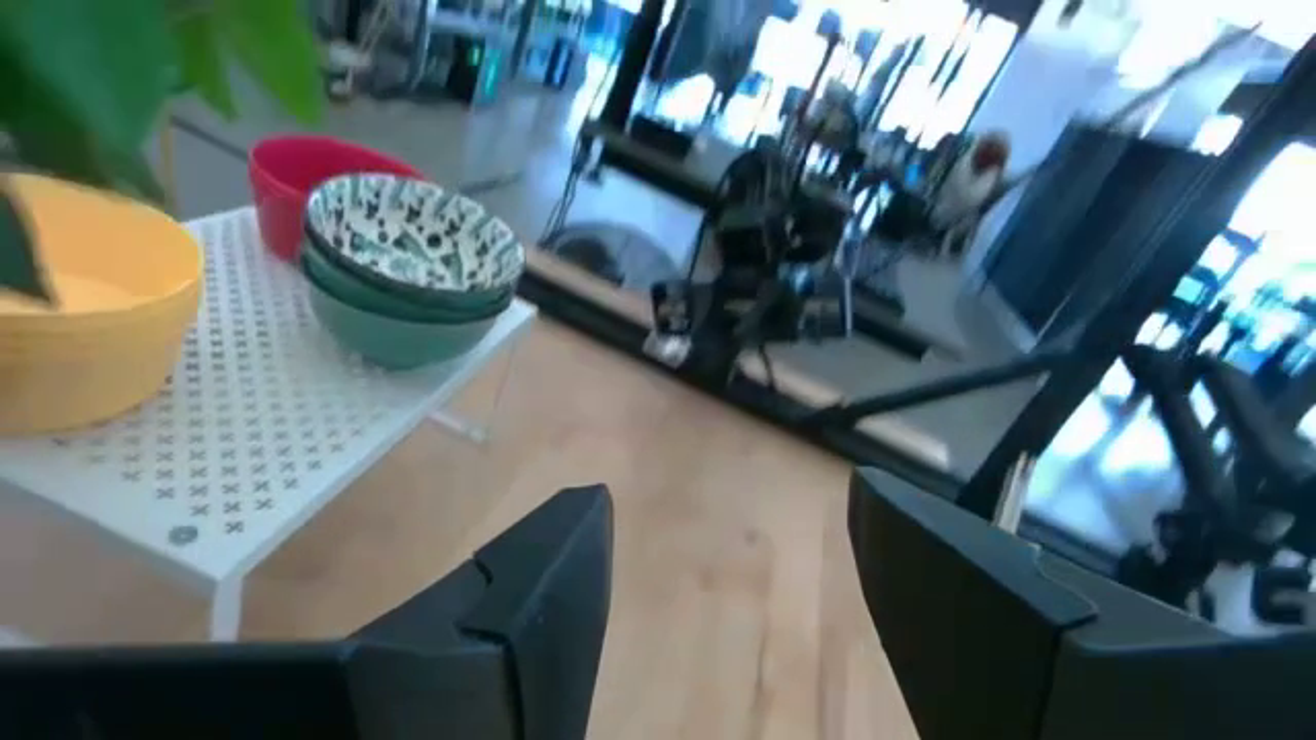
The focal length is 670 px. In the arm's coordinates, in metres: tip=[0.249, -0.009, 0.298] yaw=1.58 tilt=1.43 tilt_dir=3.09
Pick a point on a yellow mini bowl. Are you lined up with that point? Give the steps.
Yellow mini bowl: pixel (89, 348)
Spot straight below the gripper: below the picture
Offset right in the picture ~ -0.194 m
Offset up in the picture ~ 0.136 m
Picture right, in the arm's axes = (cos(yaw), sin(yaw)) = (cos(1.58), sin(1.58)) = (-0.009, 1.000)
Picture up, in the arm's axes = (-sin(yaw), cos(yaw)) = (-1.000, -0.009)
Move = offset right * picture right + offset up * picture up = -0.194 * (-0.009, 1.000) + 0.136 * (-1.000, -0.009) = (-0.134, -0.195) m
Target = tip + move = (0.249, -0.009) + (-0.134, -0.195) = (0.115, -0.204) m
Length of the move = sqrt((-0.134)**2 + (-0.195)**2) = 0.237 m
Lined up (within 0.02 m)? 0.237 >= 0.02, so no
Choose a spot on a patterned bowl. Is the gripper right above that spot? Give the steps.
Patterned bowl: pixel (408, 235)
Spot straight below the gripper: below the picture
Offset right in the picture ~ -0.135 m
Offset up in the picture ~ 0.313 m
Picture right, in the arm's axes = (cos(yaw), sin(yaw)) = (cos(1.58), sin(1.58)) = (-0.009, 1.000)
Picture up, in the arm's axes = (-sin(yaw), cos(yaw)) = (-1.000, -0.009)
Move = offset right * picture right + offset up * picture up = -0.135 * (-0.009, 1.000) + 0.313 * (-1.000, -0.009) = (-0.312, -0.138) m
Target = tip + move = (0.249, -0.009) + (-0.312, -0.138) = (-0.063, -0.147) m
Length of the move = sqrt((-0.312)**2 + (-0.138)**2) = 0.341 m
Lined up (within 0.02 m)? 0.341 >= 0.02, so no
